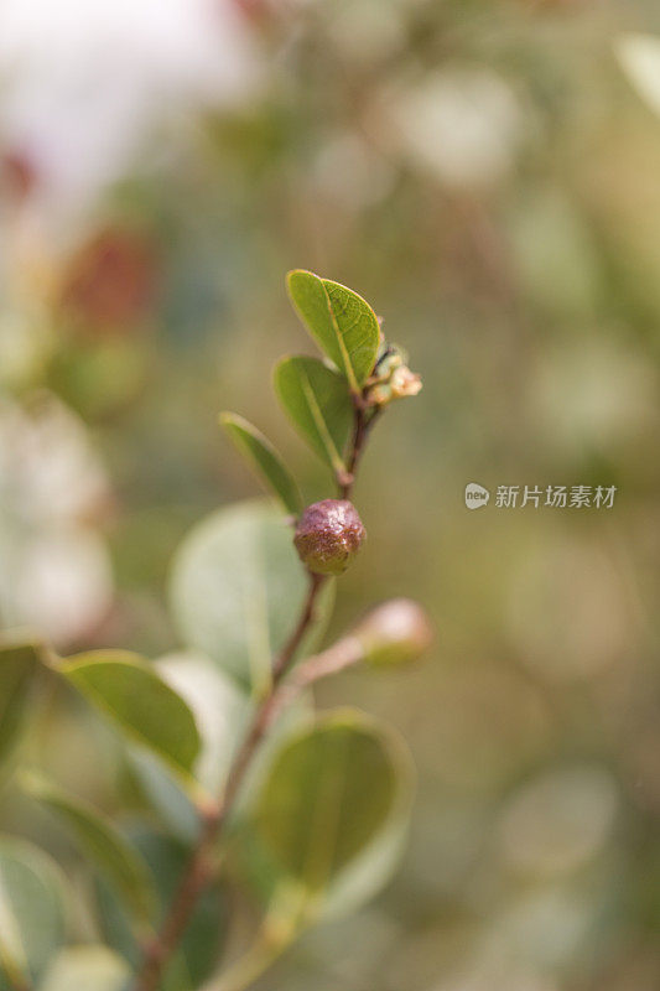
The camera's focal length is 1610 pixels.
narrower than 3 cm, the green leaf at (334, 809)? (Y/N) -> Y
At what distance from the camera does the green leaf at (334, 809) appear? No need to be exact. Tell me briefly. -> Maybe 21 cm.
